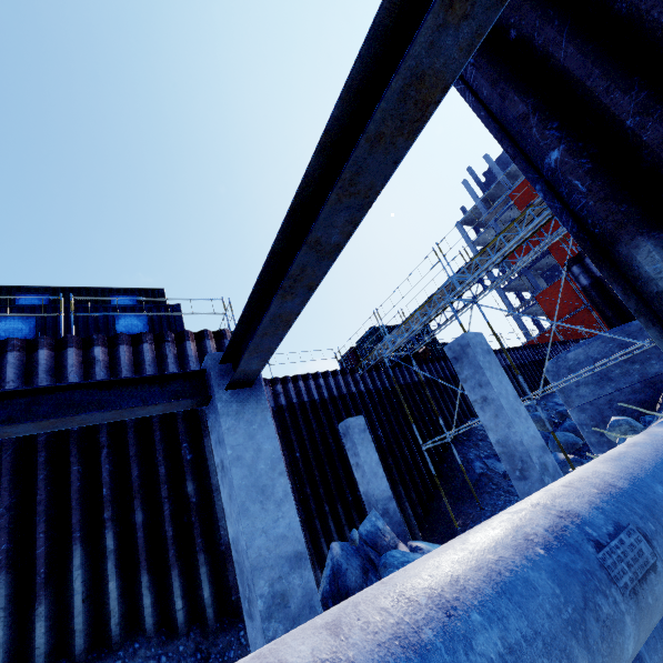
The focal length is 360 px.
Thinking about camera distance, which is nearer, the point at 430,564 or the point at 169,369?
the point at 430,564

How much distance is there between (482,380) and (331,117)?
595 centimetres

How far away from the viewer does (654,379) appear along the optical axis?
9.55m

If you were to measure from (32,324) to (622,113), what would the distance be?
13.3m

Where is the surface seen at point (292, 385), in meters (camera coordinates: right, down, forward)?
(-1.61, 2.30, 14.92)

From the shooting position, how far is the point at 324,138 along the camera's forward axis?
222 cm

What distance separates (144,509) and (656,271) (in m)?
8.71

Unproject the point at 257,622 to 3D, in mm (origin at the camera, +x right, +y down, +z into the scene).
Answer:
(-706, 2779, 3346)

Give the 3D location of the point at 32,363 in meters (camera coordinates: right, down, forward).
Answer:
(-6.41, 0.70, 7.74)

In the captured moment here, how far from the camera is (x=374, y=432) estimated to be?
15500 mm

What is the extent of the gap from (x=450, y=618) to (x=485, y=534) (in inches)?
20.1

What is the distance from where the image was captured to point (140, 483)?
24.2ft

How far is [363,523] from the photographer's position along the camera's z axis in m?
7.66

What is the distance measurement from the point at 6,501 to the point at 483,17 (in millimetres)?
9113

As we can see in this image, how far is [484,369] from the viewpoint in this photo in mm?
6799

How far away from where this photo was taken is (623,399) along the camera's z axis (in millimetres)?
9780

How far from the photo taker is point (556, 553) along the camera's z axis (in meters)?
1.41

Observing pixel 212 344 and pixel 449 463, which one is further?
pixel 449 463

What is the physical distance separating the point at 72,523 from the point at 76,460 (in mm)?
1154

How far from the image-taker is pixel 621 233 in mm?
2822

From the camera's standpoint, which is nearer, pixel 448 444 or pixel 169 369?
pixel 169 369

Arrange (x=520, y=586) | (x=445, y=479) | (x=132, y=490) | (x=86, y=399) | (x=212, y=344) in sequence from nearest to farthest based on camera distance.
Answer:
(x=520, y=586)
(x=86, y=399)
(x=132, y=490)
(x=212, y=344)
(x=445, y=479)

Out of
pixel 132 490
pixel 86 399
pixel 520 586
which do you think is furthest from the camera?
pixel 132 490
